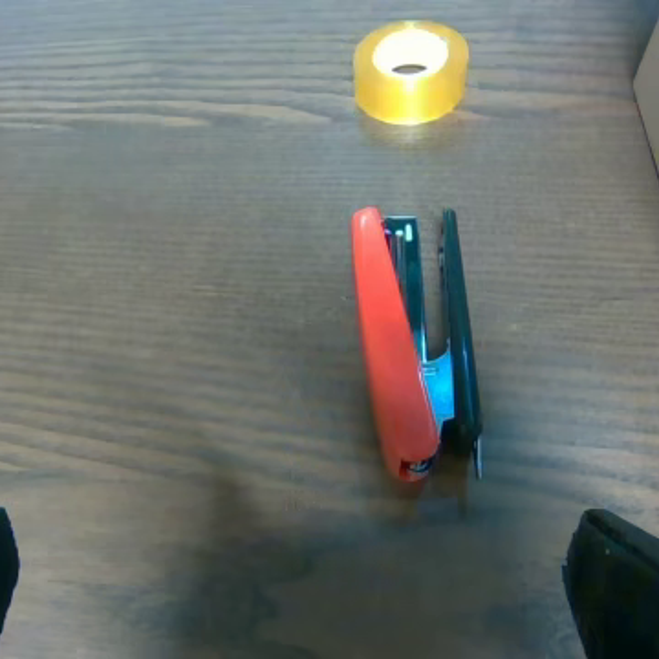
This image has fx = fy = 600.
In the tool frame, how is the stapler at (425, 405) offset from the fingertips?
right: 4.2 cm, down: 2.6 cm and forward: 7.9 cm

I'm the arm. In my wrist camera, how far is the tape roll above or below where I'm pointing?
up: 6.7 cm

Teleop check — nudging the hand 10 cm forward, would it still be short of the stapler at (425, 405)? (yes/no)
no

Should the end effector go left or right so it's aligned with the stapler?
right

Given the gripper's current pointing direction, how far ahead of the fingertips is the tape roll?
23.5 cm

